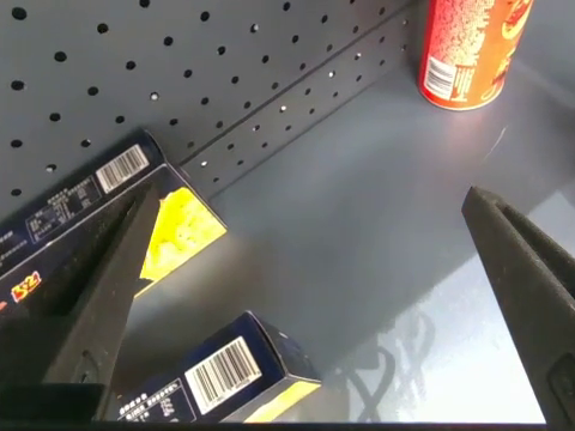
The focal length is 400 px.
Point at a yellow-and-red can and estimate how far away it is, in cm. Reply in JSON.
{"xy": [476, 28], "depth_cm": 24.6}
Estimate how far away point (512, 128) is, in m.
0.303
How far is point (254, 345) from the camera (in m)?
0.167
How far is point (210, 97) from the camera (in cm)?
25.9
